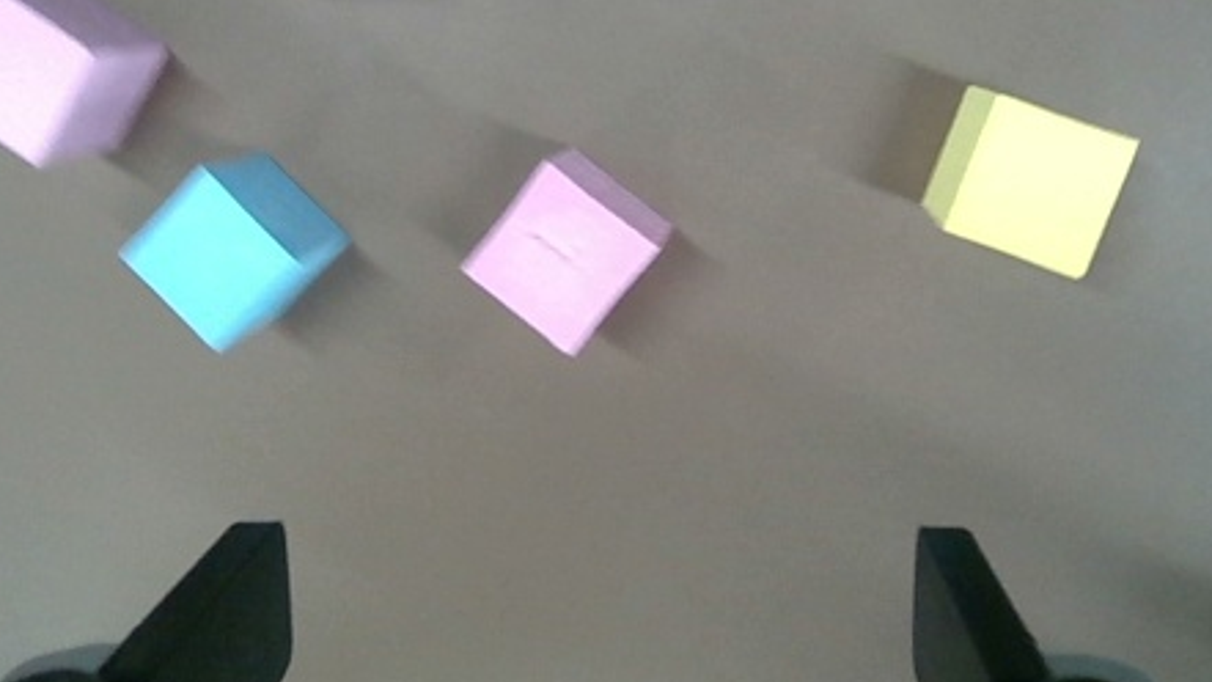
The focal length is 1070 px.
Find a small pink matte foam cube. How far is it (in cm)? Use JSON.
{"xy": [578, 240], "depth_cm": 45.9}
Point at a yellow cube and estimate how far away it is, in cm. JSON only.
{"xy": [1029, 180], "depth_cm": 43.5}
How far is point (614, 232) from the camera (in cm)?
45.7
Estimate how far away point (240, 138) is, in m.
0.529
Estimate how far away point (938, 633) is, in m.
0.138
